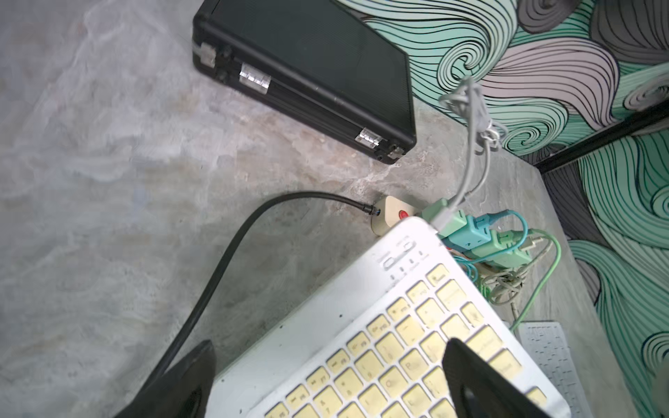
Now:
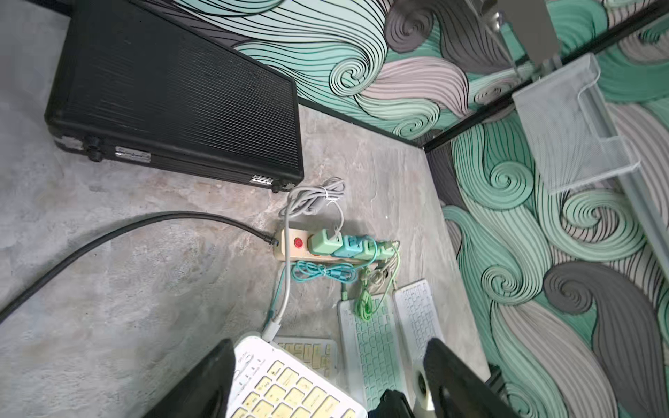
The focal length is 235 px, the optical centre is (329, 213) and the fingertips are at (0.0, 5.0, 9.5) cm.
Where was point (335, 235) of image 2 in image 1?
[455, 209]
